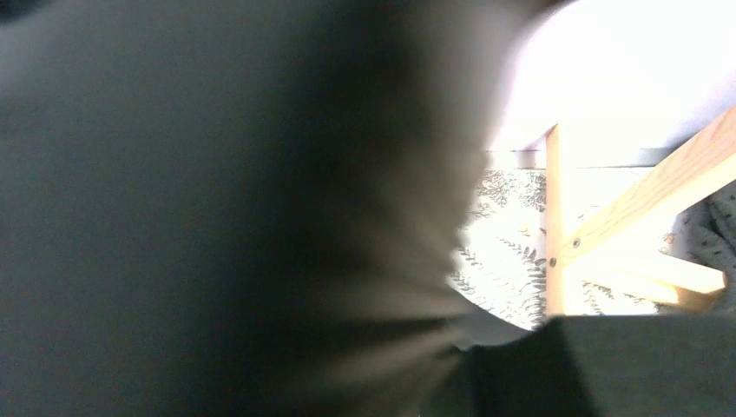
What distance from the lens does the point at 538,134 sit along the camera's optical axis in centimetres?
33.0

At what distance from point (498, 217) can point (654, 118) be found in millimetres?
189

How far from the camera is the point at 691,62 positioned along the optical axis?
0.28 metres

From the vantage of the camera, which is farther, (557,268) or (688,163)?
(557,268)

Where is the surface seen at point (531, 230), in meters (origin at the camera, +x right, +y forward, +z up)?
(0.125, 0.287, -0.014)

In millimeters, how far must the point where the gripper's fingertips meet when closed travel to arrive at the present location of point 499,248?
160

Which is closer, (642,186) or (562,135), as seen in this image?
(642,186)

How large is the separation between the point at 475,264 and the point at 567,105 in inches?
6.19

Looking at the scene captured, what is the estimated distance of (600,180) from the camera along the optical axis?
13.09 inches

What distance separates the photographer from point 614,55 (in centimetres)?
26.4

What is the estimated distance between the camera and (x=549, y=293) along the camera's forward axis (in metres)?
0.26

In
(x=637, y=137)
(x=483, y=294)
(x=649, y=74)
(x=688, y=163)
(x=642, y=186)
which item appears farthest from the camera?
(x=637, y=137)

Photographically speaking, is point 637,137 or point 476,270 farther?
point 637,137

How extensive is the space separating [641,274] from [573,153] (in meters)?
0.11

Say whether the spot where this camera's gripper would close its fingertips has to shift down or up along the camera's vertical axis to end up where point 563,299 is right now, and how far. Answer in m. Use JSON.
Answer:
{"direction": "down", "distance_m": 0.037}

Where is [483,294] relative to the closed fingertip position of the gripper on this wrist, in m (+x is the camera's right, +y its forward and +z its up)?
(0.080, 0.105, -0.037)

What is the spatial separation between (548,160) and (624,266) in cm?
11.6

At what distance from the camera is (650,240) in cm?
29.8

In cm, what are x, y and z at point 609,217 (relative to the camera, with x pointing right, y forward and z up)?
(13.9, 21.5, -0.3)

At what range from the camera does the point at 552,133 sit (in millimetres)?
328

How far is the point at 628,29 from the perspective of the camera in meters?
0.25

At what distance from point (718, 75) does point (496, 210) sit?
21.2 centimetres

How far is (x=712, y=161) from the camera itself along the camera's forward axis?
15.8cm

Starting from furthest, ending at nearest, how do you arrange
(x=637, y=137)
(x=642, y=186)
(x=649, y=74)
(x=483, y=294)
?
(x=637, y=137), (x=649, y=74), (x=483, y=294), (x=642, y=186)

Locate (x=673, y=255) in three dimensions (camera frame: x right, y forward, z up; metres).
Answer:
(0.241, 0.292, -0.034)

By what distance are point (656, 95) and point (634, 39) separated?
0.08 meters

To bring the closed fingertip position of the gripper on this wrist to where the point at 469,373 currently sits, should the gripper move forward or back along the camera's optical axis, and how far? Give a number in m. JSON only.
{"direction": "back", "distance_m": 0.094}
